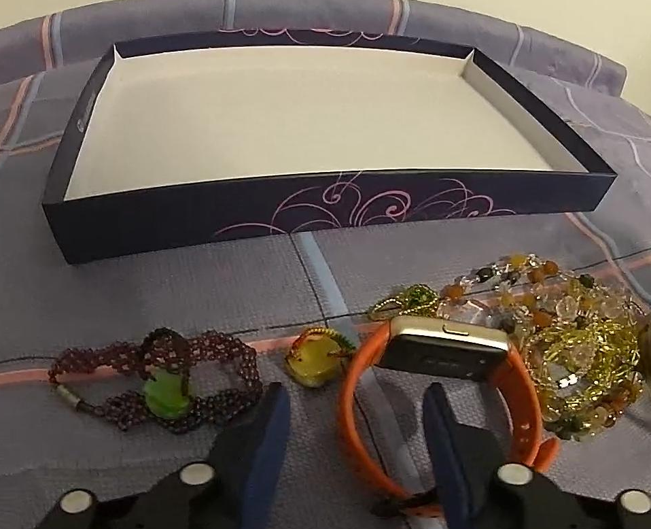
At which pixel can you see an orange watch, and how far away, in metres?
(348, 417), 0.111 metres

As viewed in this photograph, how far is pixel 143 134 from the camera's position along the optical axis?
8.30 inches

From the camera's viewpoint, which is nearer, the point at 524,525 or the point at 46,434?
the point at 524,525

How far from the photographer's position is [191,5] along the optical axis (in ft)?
1.002

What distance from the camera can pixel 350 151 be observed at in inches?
8.73

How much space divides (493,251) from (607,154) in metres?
0.214

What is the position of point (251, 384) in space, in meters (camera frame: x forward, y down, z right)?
(0.127, 0.037, -0.024)

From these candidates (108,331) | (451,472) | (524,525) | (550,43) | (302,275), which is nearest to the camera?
(524,525)

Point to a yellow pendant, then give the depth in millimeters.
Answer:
(314, 363), 129 millimeters

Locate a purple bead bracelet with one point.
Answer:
(162,376)

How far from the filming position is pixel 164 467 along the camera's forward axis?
0.344ft

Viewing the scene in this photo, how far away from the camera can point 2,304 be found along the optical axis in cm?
13.0

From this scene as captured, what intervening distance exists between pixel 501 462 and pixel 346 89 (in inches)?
10.14

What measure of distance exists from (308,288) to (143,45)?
22.7cm

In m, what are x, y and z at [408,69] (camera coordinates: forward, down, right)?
(0.313, -0.162, 0.065)

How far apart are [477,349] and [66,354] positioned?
13.7 cm

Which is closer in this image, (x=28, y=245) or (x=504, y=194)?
(x=28, y=245)

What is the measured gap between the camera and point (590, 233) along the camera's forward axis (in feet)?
0.692

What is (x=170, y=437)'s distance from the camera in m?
0.112

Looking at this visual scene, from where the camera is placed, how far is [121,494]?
0.316ft
